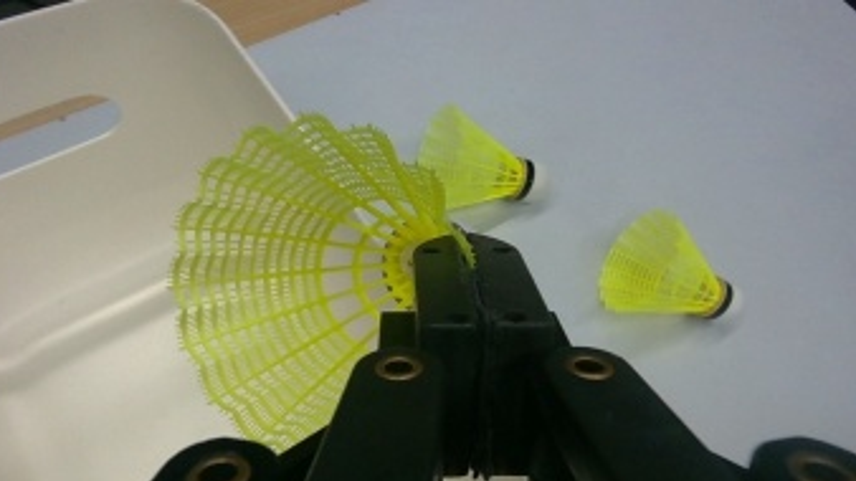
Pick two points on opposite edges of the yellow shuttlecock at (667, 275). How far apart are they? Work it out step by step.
True span: about 5.7 cm
Edge pixels: (665, 311), (672, 215)
Apparent span = sqrt((672 - 665)^2 + (311 - 215)^2) = 96 px
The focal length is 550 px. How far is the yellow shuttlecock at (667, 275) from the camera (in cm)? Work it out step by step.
Distance from the camera = focal length * true span / apparent span = 550 * 5.7 / 96 = 32.7 cm
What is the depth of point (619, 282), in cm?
34.0
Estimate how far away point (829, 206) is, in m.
0.39
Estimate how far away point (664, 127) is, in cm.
40.1
